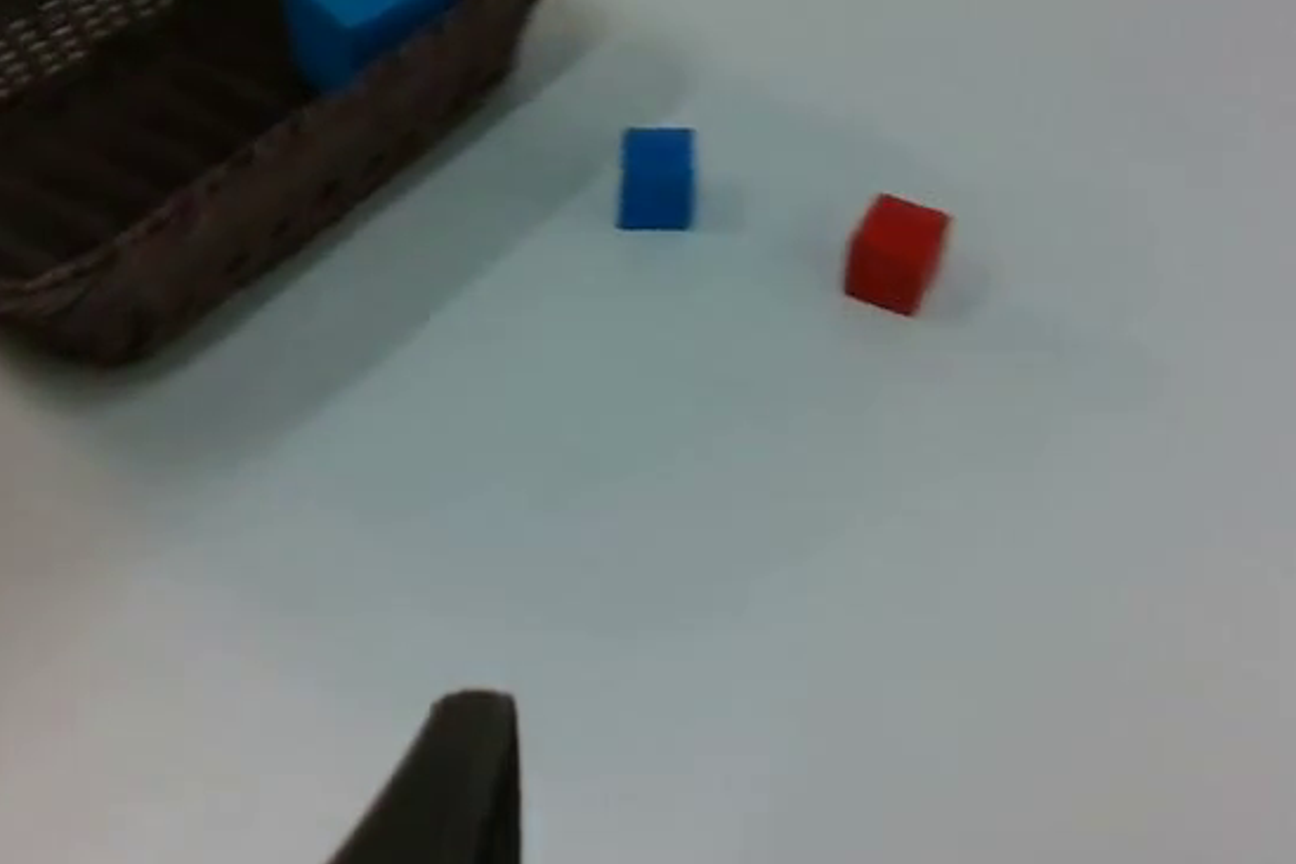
> If a tracker's offset is estimated x minus true x (rightward positive), and it put the estimate on the small blue block seen at (652, 178) when the truth was the red block seen at (898, 251), is the offset negative or positive?
1: negative
2: positive
1: negative
> If the red block seen at (898, 251) tows the small blue block seen at (652, 178) behind it, which way is the pair heading in the image, left or right?
1: right
2: left
1: right
